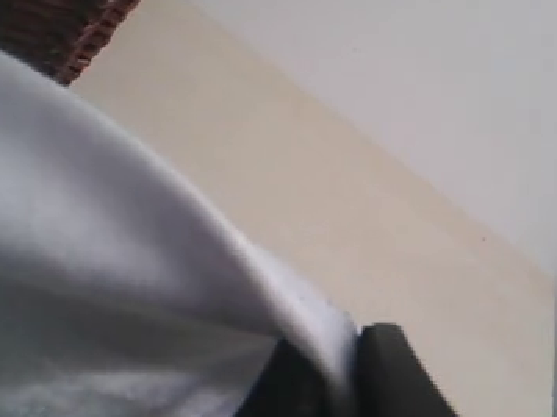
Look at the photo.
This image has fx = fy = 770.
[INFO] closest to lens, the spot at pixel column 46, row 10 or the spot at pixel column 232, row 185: The spot at pixel column 46, row 10.
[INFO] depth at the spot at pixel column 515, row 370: 74 cm.
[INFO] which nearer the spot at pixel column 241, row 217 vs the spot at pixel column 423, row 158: The spot at pixel column 241, row 217.
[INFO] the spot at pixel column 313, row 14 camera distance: 70 cm.
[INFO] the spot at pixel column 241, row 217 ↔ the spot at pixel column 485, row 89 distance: 26 cm.
